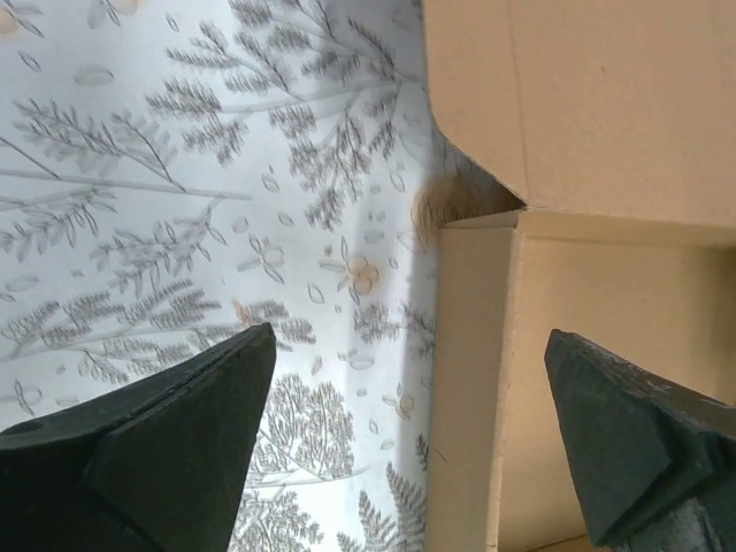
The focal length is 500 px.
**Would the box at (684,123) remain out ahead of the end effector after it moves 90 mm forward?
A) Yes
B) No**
A

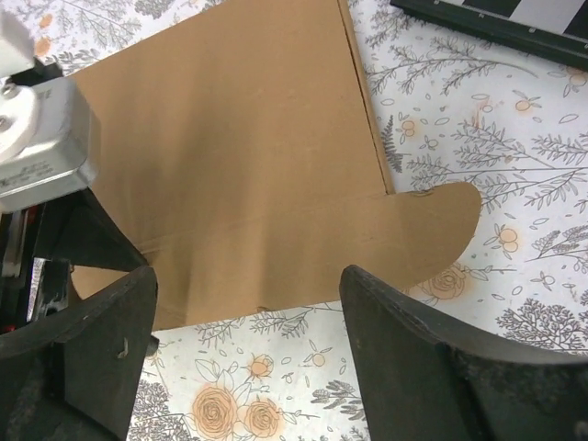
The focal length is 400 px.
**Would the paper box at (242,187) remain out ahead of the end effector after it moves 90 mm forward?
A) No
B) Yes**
B

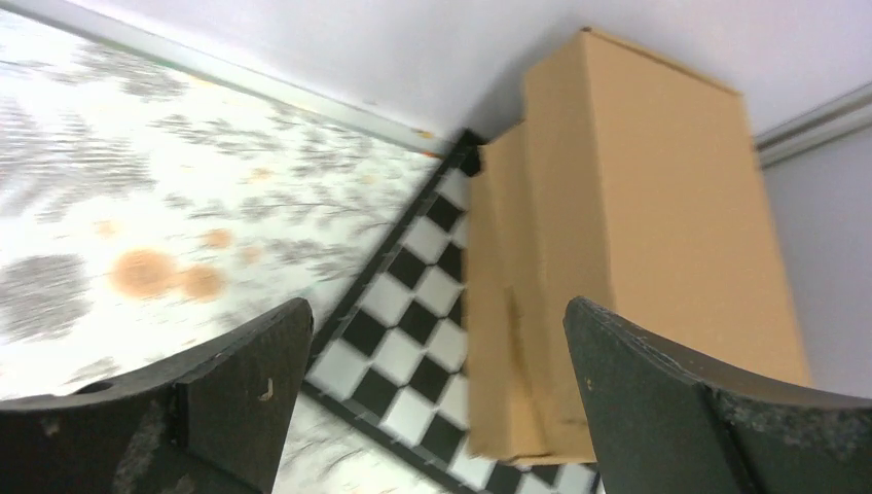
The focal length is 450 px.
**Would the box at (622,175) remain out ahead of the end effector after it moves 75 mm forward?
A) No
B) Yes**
B

